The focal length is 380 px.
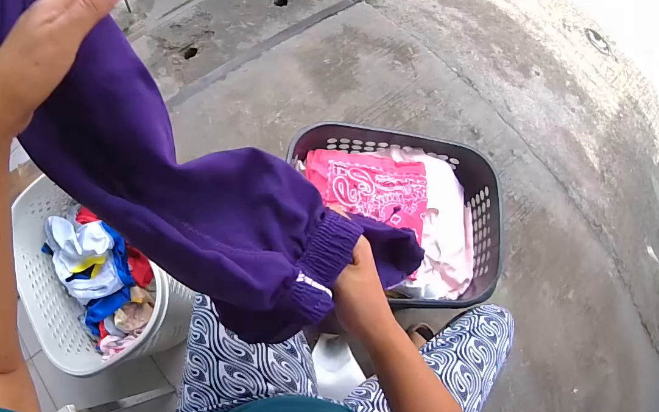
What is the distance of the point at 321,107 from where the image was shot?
4.045 ft

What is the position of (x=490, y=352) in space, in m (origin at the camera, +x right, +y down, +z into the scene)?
(0.264, 0.211, 0.515)

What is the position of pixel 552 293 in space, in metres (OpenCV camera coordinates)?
(0.767, 0.257, 1.067)

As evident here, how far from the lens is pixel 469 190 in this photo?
2.612ft

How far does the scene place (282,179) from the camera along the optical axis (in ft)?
0.955

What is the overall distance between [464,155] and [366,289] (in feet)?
1.846

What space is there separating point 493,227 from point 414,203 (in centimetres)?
17.5

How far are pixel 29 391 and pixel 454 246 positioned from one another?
0.720m

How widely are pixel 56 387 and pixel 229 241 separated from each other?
1.087 metres

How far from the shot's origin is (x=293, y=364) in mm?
491

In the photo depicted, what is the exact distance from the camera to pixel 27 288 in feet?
1.948

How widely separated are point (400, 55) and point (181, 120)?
0.861 metres

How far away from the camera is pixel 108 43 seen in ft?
0.688

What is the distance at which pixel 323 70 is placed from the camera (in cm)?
128.5

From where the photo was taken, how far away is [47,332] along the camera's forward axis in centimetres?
56.3

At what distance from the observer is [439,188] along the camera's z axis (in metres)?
0.727

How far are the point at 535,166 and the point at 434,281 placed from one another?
0.845 meters

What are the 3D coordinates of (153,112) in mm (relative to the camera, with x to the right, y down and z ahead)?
(-112, -64, 222)
